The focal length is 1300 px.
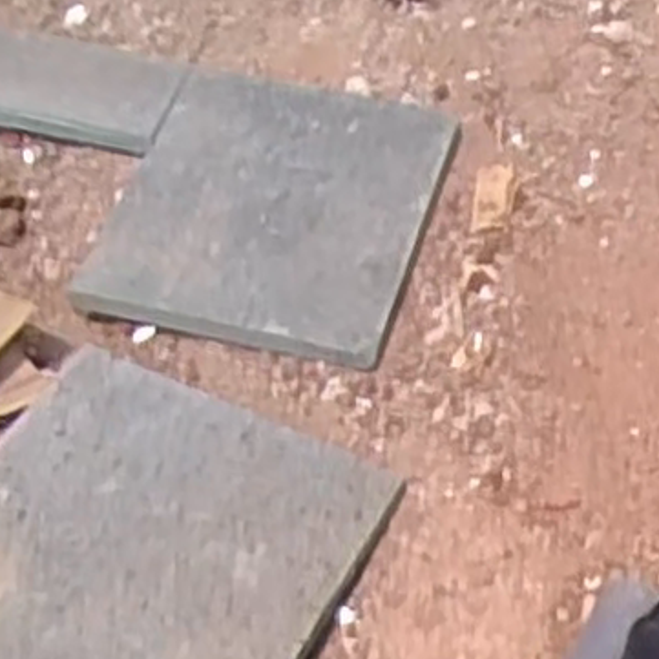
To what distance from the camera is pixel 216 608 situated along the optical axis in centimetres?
47.2

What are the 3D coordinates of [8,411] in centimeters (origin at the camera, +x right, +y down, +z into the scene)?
(-13.3, 3.4, 54.6)

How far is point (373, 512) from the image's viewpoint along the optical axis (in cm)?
50.0

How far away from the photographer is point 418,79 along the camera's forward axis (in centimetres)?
66.2

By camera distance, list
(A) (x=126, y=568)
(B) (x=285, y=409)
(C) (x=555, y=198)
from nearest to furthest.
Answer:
1. (A) (x=126, y=568)
2. (B) (x=285, y=409)
3. (C) (x=555, y=198)

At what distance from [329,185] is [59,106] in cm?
14.3

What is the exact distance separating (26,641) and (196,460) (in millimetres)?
97

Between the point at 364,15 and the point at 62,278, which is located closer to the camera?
the point at 62,278

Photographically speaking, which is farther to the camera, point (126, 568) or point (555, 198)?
point (555, 198)

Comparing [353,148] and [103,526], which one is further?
[353,148]

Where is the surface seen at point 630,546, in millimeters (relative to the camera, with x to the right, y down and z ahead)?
(116, 84, 494)

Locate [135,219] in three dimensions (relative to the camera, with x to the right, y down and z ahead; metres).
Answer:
(-0.087, -0.049, 0.595)

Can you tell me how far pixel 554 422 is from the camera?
1.707 feet

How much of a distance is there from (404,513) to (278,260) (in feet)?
0.428

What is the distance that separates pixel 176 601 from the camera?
1.557ft

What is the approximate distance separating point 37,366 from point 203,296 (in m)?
0.082

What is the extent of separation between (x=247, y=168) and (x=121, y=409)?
0.462ft

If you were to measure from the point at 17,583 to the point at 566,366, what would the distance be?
233mm

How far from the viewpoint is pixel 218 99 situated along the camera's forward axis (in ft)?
2.092

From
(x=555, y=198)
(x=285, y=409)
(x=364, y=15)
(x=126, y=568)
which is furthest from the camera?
(x=364, y=15)

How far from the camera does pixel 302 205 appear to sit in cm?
59.6

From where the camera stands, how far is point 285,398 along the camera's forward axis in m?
0.555

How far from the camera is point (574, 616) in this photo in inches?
19.07
